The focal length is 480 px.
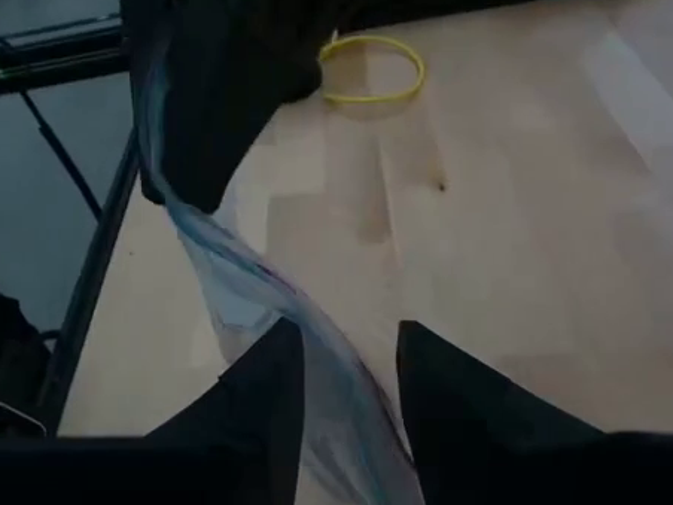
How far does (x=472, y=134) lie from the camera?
37.6 centimetres

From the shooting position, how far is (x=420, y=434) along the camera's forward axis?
0.085 metres

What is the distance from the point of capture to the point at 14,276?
1.316 metres

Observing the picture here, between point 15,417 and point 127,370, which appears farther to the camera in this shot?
point 127,370

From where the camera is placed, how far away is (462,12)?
491 mm

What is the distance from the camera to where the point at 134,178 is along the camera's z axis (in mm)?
401

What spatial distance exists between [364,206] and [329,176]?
0.138 feet

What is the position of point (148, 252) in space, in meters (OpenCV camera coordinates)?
(-0.138, 0.000, 0.343)

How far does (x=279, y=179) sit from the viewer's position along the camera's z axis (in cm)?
37.3

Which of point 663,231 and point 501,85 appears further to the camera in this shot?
point 501,85

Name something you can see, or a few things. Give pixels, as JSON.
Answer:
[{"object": "clear film", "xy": [265, 312]}]

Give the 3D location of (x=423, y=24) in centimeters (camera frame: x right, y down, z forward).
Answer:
(8.5, -22.6, 48.7)

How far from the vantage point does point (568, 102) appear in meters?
0.386

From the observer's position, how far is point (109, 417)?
26.5 centimetres

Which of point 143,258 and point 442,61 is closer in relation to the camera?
point 143,258

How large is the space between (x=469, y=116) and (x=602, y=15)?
0.184 m

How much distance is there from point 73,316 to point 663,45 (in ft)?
1.653
